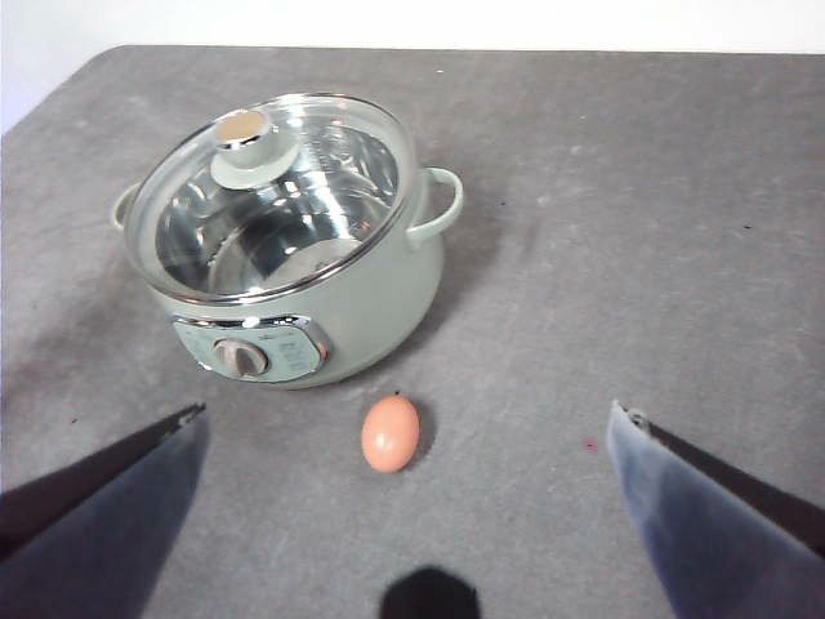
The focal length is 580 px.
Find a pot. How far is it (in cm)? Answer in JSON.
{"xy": [281, 235], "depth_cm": 54.5}
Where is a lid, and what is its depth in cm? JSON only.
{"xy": [288, 186], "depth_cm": 51.3}
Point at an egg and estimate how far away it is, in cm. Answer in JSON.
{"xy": [391, 428], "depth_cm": 42.1}
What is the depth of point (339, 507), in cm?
43.1
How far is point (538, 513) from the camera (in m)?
0.401
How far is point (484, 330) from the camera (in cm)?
50.0
